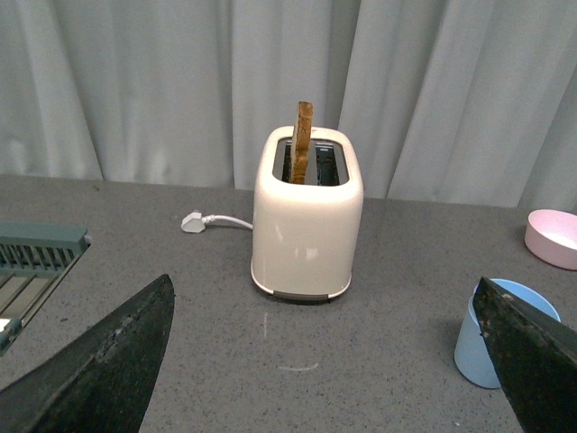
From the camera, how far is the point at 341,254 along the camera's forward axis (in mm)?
435

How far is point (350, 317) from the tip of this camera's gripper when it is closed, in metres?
0.38

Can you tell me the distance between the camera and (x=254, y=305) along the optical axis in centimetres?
46.8

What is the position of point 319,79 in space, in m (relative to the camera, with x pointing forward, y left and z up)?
(0.613, -0.054, 0.242)

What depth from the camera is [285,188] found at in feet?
1.30

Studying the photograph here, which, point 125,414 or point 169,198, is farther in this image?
point 169,198

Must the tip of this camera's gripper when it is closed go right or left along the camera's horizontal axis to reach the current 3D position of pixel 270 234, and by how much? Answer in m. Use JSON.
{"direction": "left", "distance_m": 0.031}

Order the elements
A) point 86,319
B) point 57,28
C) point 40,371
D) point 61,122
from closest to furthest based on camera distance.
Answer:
1. point 40,371
2. point 86,319
3. point 57,28
4. point 61,122

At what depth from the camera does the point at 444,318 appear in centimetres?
46.5

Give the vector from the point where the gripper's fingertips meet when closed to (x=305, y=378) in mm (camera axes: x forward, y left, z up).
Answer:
(284, -8, -150)

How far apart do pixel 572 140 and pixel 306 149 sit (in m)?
0.57

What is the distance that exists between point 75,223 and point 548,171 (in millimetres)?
874

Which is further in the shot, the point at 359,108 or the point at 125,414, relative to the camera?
the point at 359,108

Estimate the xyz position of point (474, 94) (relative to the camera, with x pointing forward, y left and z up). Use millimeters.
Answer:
(609, -318, 217)

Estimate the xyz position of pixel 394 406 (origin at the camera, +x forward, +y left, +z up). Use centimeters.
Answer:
(36.3, -10.8, -18.8)

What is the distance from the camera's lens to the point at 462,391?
38.0cm

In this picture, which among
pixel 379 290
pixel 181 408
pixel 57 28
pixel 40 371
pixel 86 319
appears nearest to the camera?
pixel 40 371

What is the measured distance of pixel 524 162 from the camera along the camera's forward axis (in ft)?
2.18

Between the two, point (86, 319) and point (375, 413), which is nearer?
point (375, 413)

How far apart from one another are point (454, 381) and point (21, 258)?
653 millimetres

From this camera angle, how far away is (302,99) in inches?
24.89

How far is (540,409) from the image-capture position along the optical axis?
0.08 metres

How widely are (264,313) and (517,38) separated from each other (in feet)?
1.86

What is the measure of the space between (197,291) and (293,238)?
16.2cm

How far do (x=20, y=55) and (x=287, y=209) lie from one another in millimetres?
578

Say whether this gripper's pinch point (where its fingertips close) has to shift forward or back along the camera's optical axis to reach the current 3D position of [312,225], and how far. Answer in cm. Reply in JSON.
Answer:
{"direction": "forward", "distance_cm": 30.3}

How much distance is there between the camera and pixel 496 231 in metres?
0.65
